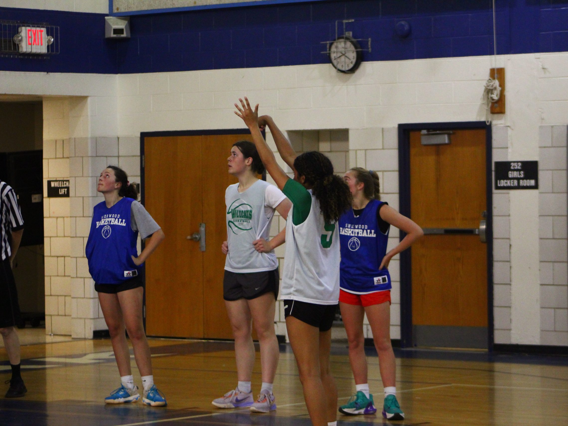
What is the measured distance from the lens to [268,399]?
11895mm

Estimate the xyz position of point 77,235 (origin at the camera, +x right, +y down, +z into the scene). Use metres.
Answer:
(-2.38, 0.26, 20.55)

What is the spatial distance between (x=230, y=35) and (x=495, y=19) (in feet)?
11.3

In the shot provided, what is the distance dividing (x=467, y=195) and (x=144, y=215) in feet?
20.1

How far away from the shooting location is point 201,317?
1996 cm

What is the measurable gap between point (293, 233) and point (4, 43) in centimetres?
1049

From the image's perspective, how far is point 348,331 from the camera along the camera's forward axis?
11.6 meters

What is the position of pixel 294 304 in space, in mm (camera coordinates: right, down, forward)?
(55, 463, 9012)

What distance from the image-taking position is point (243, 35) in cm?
1951

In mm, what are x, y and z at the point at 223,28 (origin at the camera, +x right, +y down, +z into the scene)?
(-669, -2036, 19675)

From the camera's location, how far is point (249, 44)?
765 inches

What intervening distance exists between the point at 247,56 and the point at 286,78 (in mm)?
629

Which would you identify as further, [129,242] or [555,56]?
[555,56]

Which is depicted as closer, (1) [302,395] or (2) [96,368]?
(1) [302,395]

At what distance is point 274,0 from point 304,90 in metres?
1.02

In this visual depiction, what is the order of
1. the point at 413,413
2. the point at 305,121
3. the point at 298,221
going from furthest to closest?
the point at 305,121
the point at 413,413
the point at 298,221

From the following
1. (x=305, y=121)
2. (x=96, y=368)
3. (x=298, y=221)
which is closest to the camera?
(x=298, y=221)

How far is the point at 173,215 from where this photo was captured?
20.1 metres

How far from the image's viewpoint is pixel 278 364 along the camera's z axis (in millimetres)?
14964

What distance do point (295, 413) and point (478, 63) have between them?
21.8 feet

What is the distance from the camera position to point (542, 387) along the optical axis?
13780 millimetres

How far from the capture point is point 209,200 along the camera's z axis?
1972cm

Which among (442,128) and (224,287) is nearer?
(224,287)
